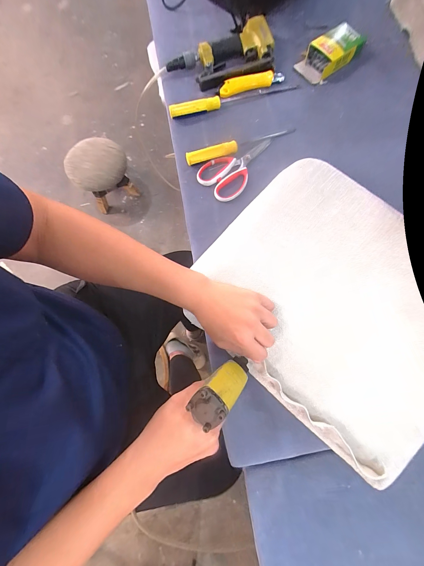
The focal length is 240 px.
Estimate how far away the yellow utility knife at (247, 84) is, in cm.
54.7
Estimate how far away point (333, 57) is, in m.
0.534
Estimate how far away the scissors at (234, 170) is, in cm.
51.2
